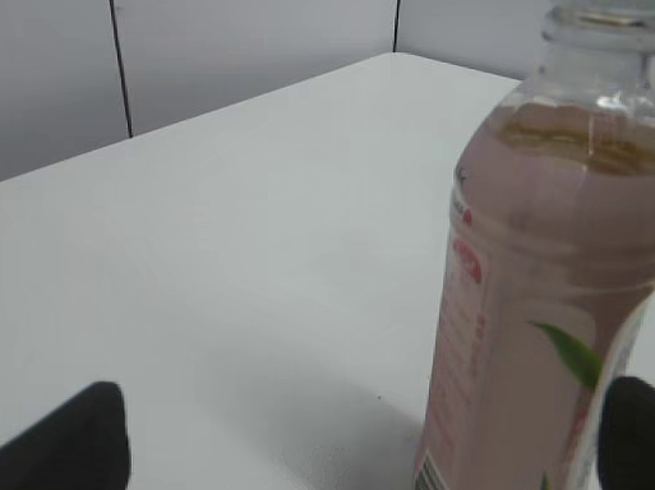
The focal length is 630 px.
1. Do you think pixel (222,439) or pixel (589,447) is closer to the camera?
1: pixel (589,447)
2: pixel (222,439)
1
2. What's the z-distance of pixel (54,244) from the camera?
1: 16.5 inches
2: 10.5 inches
1
3. Can you measure pixel (589,447) to pixel (54,244)?
1: 13.6 inches
2: 9.2 inches
1
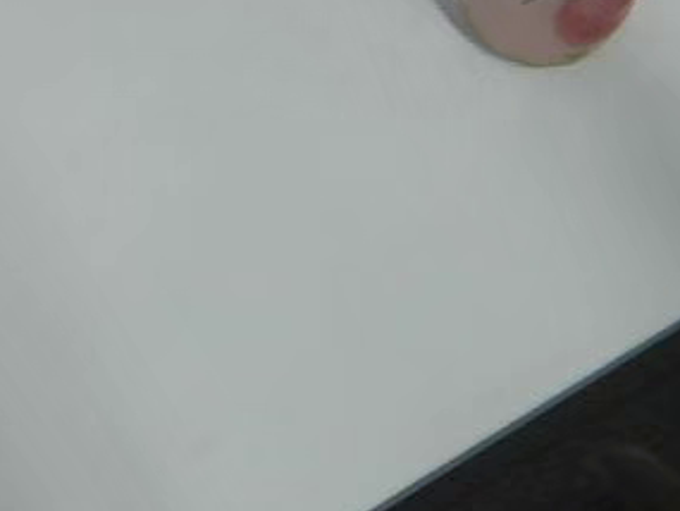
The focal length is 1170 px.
4. Do you think pixel (261,497) or pixel (571,32) is closer to the camera?
1: pixel (261,497)
2: pixel (571,32)
1
5. What's the z-distance of pixel (32,163) from the camera?
1: 27.9 inches
2: 15.6 inches
2
6. Can you measure pixel (261,497) to pixel (542,77)?
1: 7.2 inches
2: 12.8 inches
1
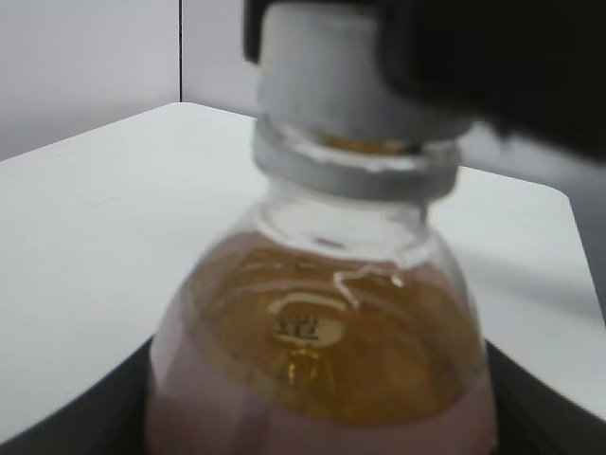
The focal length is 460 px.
7. Do you think pixel (197,182) or pixel (82,316) is closer to the camera?
1: pixel (197,182)
2: pixel (82,316)
2
8. What's the z-distance of pixel (18,190) from the camera?
1: 17.2 inches
2: 27.6 inches
1
9. Can you measure pixel (9,313) to pixel (18,190)?
1: 10.7 inches
2: 7.1 inches
3: 16.3 inches
2
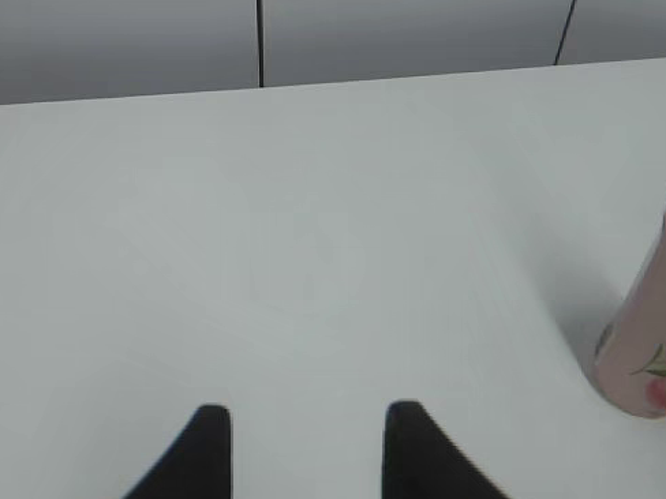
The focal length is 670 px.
10. Do you think pixel (520,115) or pixel (636,315) is closer to the camera?
1: pixel (636,315)
2: pixel (520,115)
1
11. What's the z-distance of pixel (247,372) from the camera?
1: 35.0 inches
2: 132.3 inches
3: 18.0 inches
4: 68.1 inches
3
12. Can you measure pixel (636,315) to pixel (247,372)?
1: 9.8 inches
2: 15.8 inches
3: 25.5 inches
4: 41.1 inches
1
